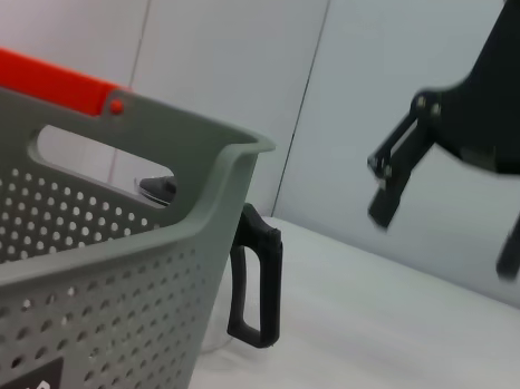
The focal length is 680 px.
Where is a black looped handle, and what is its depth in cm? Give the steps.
Pixel: (256, 235)
Edge pixels: (252, 345), (258, 214)
Apparent size = √((258 − 252)² + (345 − 214)²) = 131 px
Physical size ≈ 10.2 cm
Depth = focal length × physical size ÷ apparent size = 680 × 10.2 ÷ 131 = 52.9 cm
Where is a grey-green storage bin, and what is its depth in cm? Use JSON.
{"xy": [108, 274], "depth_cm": 26.1}
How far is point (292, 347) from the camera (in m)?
0.593
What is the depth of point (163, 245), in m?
0.278
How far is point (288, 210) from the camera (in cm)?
102.6
